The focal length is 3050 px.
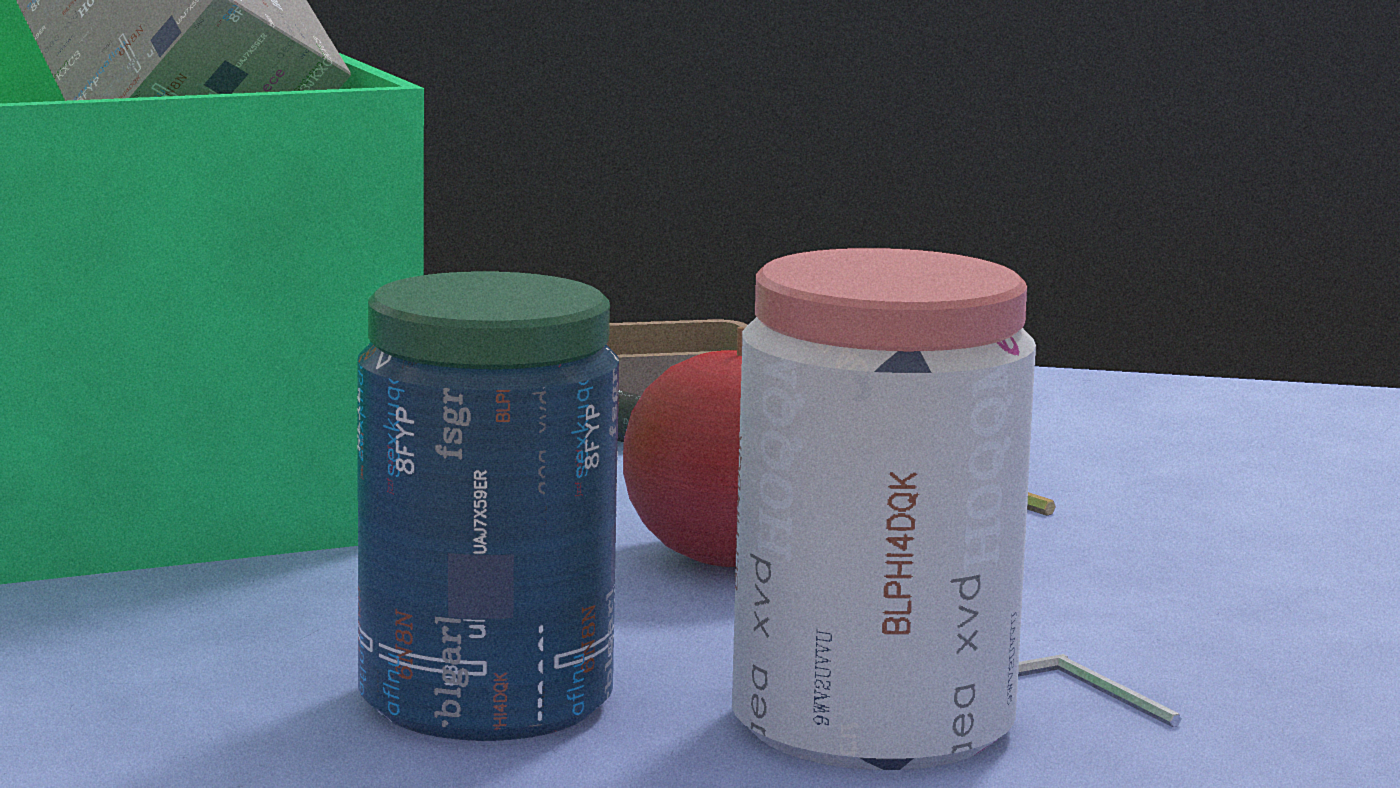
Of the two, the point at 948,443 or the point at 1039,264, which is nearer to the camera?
the point at 948,443

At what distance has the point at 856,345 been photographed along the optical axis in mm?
892

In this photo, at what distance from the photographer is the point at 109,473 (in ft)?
3.564

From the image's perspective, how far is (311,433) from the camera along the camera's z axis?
1.116 m

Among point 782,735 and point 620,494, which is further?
point 620,494

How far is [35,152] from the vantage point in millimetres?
1048

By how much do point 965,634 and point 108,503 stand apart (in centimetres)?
34.0

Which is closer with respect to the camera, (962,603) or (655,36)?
(962,603)

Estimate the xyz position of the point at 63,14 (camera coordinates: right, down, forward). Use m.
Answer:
(-0.239, -0.142, 1.145)

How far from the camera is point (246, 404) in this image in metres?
1.102

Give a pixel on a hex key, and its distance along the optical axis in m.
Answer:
(1100, 685), 0.997 m

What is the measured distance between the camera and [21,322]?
1.060m

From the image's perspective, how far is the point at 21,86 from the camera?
1.337 meters

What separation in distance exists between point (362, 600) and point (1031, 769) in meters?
0.213

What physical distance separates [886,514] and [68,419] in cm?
33.0

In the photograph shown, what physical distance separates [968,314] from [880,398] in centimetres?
3.6

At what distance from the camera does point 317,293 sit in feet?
3.622

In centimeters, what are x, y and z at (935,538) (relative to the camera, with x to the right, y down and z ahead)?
(7.0, 4.3, 90.3)
